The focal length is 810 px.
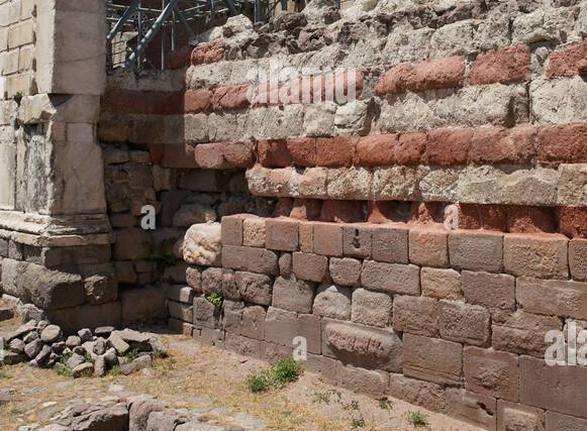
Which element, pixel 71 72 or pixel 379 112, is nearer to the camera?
pixel 379 112

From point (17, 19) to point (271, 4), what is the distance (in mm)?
6820

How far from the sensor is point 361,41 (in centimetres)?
747

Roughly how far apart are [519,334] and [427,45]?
2.47 meters

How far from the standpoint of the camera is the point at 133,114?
977 cm

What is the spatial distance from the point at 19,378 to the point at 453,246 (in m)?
4.41

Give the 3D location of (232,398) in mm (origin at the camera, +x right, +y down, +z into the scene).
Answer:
(-531, 1593, 7354)

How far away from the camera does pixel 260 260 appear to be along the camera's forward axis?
857cm

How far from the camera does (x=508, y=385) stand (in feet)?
20.1

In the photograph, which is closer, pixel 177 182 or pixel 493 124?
pixel 493 124

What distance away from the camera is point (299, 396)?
24.1ft

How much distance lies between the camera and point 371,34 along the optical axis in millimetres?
7387

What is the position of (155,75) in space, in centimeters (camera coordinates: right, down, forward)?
(-170, -173, 989)

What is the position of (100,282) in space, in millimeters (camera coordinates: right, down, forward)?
(-2181, 740, 9337)

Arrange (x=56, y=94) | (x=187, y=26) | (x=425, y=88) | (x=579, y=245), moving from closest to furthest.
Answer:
(x=579, y=245) < (x=425, y=88) < (x=56, y=94) < (x=187, y=26)

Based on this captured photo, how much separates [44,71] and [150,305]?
9.84ft

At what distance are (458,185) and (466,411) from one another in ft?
5.75

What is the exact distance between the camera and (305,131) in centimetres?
800

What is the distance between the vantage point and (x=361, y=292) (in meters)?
7.41

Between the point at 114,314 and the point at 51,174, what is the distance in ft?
5.79

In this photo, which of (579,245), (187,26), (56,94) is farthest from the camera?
(187,26)

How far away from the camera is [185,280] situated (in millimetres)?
9746

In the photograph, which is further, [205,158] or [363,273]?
[205,158]
